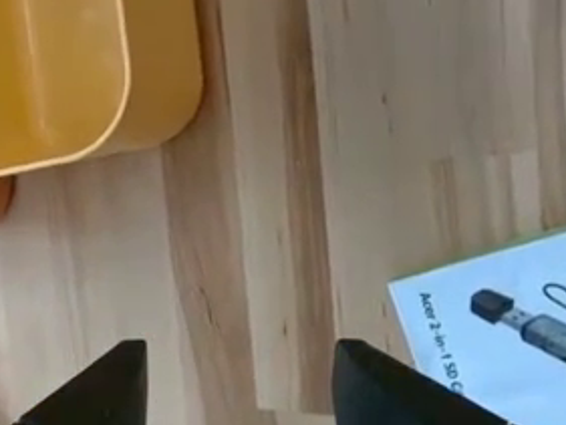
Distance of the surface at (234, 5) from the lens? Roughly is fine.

around 323 mm

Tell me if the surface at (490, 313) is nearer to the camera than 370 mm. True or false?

true

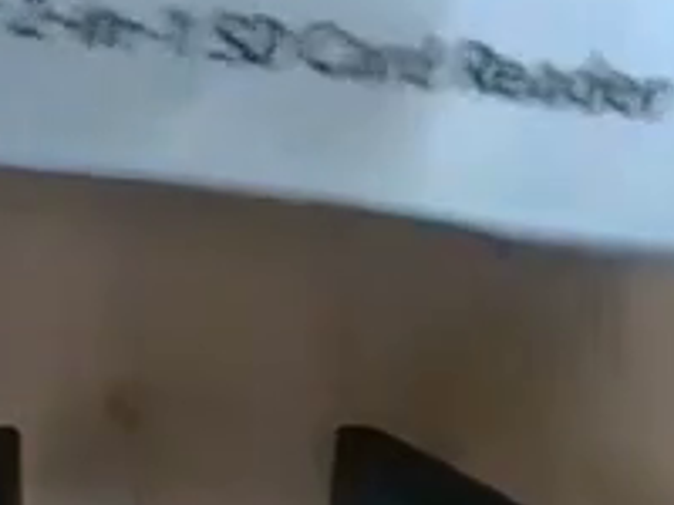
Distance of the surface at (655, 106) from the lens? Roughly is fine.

around 113 mm

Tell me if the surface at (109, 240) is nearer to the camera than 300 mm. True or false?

true

